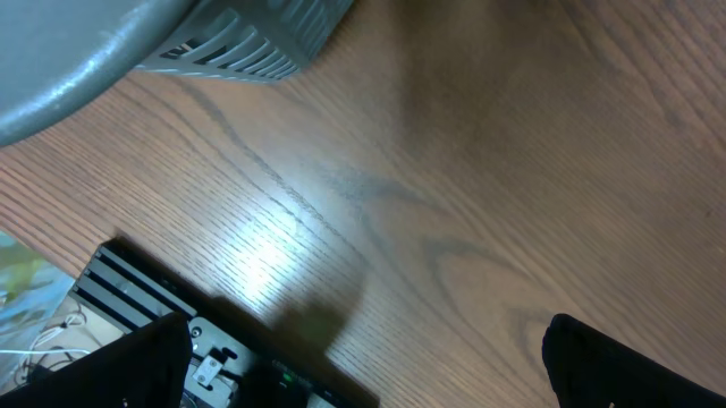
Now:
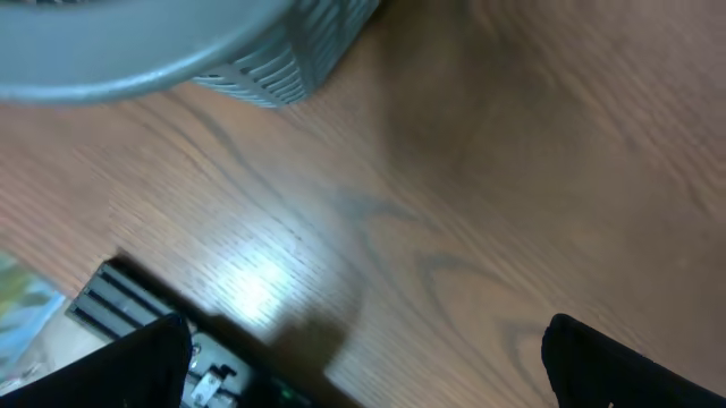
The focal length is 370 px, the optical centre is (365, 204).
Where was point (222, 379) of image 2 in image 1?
[223, 361]
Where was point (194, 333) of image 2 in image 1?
[194, 317]
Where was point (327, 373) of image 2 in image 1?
[329, 355]
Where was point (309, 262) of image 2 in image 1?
[310, 245]
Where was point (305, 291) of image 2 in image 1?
[306, 275]
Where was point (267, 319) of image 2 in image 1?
[268, 301]
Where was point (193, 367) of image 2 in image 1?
[194, 349]
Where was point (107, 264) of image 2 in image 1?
[104, 246]
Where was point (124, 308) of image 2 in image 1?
[124, 290]
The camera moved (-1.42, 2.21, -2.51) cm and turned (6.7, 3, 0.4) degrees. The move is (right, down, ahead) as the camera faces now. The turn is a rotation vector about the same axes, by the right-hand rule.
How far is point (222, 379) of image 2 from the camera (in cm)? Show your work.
Match in image 1: (223, 361)
Lens distortion: small
Corrected for the turn = (223, 361) rotated by (-6.7, -3, -0.4) degrees = (192, 421)
Shift in y = 421 - 379 = 42 px
Pixels from centre = 421 - 204 = 217 px
Depth = (focal length · move down - pixels from centre · move ahead) / shift = (370 · 2.21 - 217 · (-2.51)) / 42 = (817.7 - (-544.67)) / 42 = 1362.37 / 42 = 32.4 cm
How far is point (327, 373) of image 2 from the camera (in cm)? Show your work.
Match in image 1: (329, 355)
Lens distortion: small
Corrected for the turn = (329, 355) rotated by (-6.7, -3, -0.4) degrees = (308, 410)
Shift in y = 410 - 373 = 37 px
Pixels from centre = 410 - 204 = 206 px
Depth = (focal length · move down - pixels from centre · move ahead) / shift = (370 · 2.21 - 206 · (-2.51)) / 37 = (817.7 - (-517.06)) / 37 = 1334.76 / 37 = 36.1 cm
